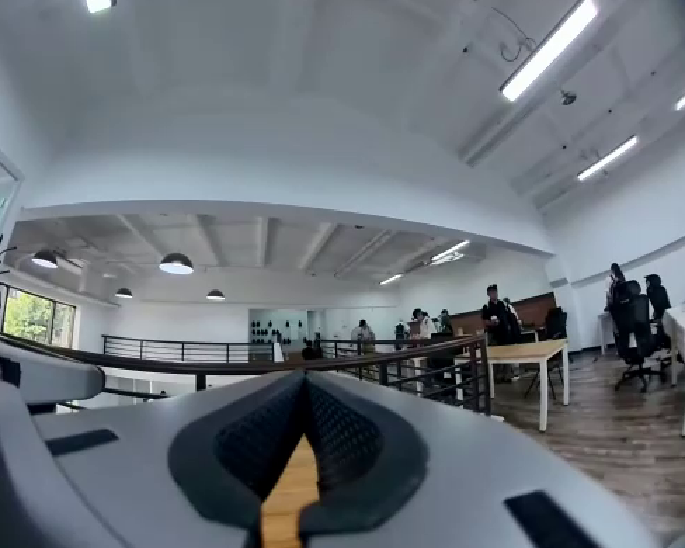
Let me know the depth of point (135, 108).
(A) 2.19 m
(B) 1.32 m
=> B
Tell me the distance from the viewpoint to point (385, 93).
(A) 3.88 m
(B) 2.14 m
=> B
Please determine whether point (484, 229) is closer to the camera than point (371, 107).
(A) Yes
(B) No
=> B
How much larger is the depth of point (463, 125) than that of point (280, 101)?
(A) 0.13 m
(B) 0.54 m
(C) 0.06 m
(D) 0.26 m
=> B
